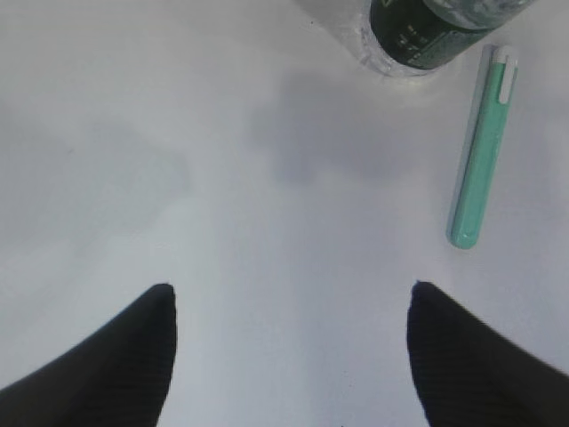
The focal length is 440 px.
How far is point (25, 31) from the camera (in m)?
0.247
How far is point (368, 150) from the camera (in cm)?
27.1
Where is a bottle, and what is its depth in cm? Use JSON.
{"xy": [420, 35], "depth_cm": 20.9}
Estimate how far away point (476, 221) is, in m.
0.271
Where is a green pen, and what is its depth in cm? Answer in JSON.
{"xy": [496, 98], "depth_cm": 26.9}
